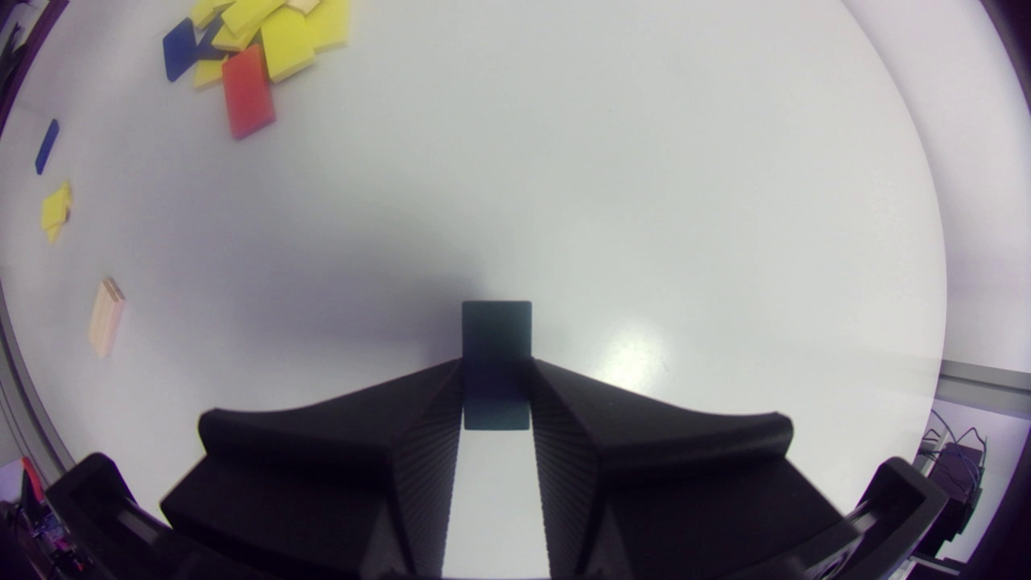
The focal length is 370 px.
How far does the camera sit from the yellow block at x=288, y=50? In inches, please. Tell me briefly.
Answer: Roughly 5 in.
